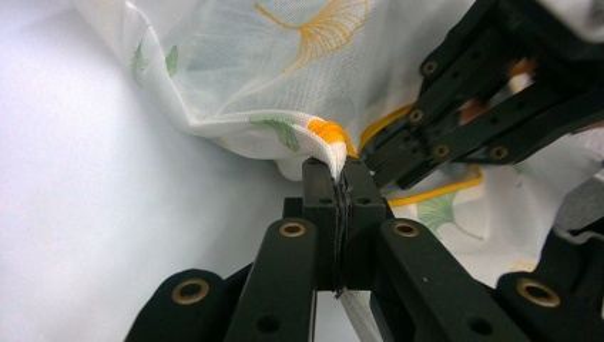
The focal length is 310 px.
The Euclidean distance from the point at (61, 33) to the yellow zipper tape at pixel (435, 194) measures 34.9 centimeters.
The yellow zipper tape at pixel (435, 194) appears at a camera distance of 22.1 centimeters.
The distance of the point at (544, 127) from the point at (134, 240) is about 22.9 centimeters.
From where the picture was taken, the point at (544, 127) is about 12.3 centimeters away.
Behind the point at (134, 240), at a greater camera distance, sits the point at (27, 67), by 5.7 centimeters.
Relative to the camera, the point at (504, 194) sits at a depth of 22.7 centimeters.
